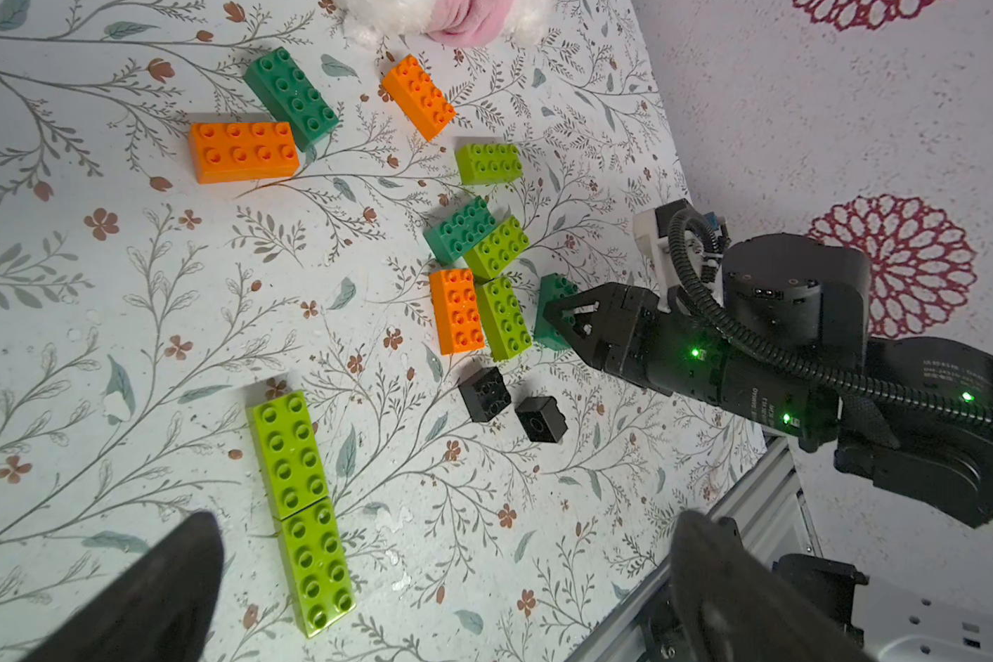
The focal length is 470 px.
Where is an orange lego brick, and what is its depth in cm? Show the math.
Location: (235, 150)
Endpoints: (243, 123), (246, 180)
Size in pixels = sqrt((246 - 243)^2 + (180 - 123)^2) = 57 px
Physical size ≈ 3.7 cm
Depth = focal length * physical size / size in pixels = 470 * 3.7 / 57 = 30.5 cm
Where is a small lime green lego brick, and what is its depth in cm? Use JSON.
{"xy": [488, 161], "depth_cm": 44.0}
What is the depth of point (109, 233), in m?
0.276
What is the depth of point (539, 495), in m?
0.414
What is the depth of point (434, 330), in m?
0.391
